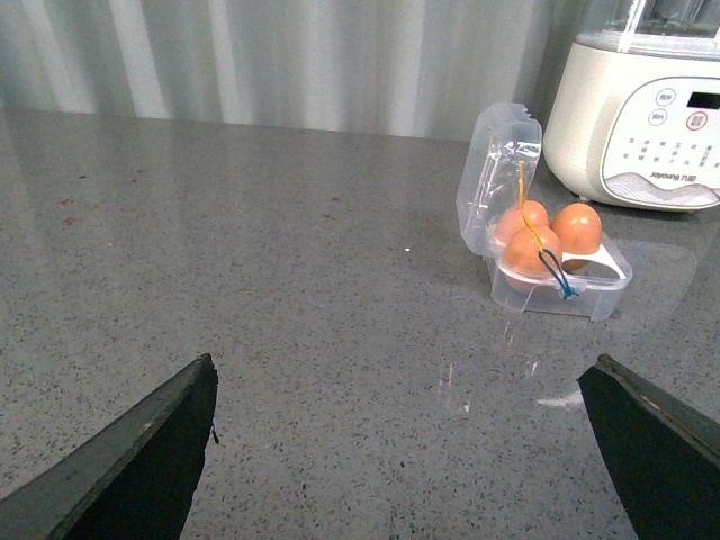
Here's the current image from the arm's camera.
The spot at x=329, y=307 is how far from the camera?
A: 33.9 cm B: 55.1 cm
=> A: 33.9 cm
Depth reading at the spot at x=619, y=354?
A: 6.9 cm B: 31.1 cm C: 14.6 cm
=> B: 31.1 cm
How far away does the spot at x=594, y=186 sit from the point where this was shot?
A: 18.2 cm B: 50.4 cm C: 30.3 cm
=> B: 50.4 cm
